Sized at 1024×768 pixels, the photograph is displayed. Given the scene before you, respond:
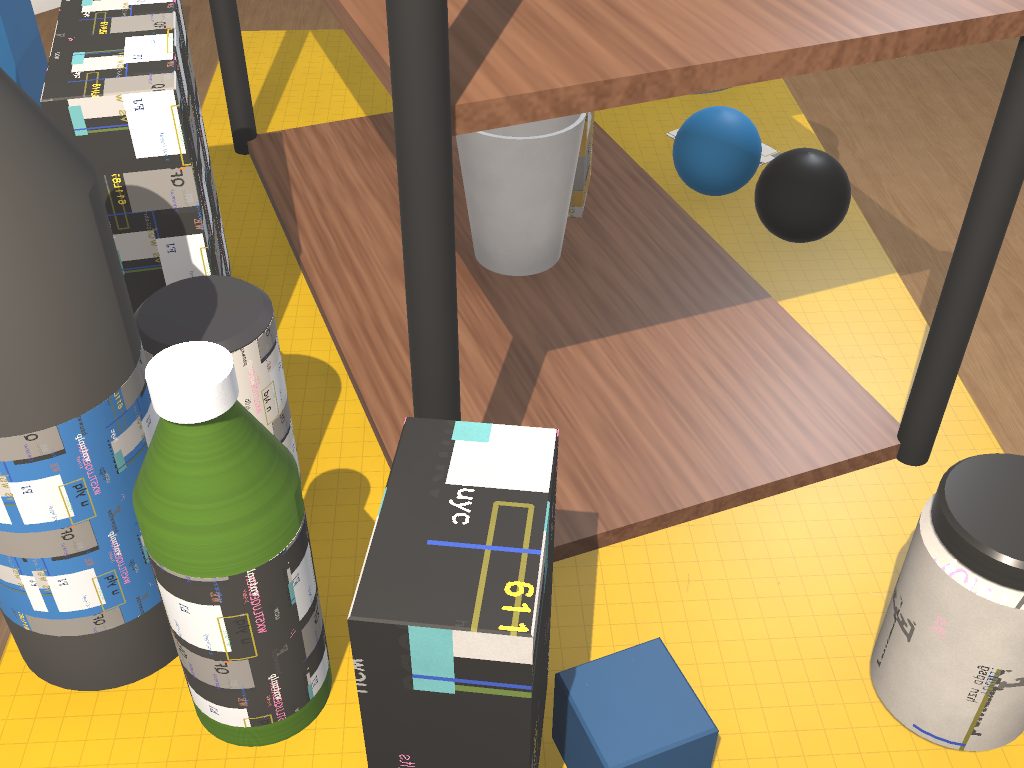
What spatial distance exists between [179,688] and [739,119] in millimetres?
554

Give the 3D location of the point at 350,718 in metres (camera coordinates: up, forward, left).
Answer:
(-0.149, 0.486, 0.072)

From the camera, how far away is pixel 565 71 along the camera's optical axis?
0.402m

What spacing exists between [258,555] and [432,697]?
92 mm

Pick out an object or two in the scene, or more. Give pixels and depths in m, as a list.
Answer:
- box (458,598): 0.341 m

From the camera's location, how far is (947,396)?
58.3 cm

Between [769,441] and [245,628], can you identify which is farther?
[769,441]

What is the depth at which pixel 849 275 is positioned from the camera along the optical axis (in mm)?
761

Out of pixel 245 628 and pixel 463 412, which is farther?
pixel 463 412

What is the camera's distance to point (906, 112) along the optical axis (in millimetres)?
2510

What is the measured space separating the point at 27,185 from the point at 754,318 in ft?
1.526

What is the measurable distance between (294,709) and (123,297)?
7.42 inches

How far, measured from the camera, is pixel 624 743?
0.422 meters

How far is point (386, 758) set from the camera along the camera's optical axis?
383 mm

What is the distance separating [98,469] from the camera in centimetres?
42.5

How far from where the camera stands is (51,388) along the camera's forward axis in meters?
0.393

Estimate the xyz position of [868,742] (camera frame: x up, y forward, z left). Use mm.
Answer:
(-157, 478, -156)
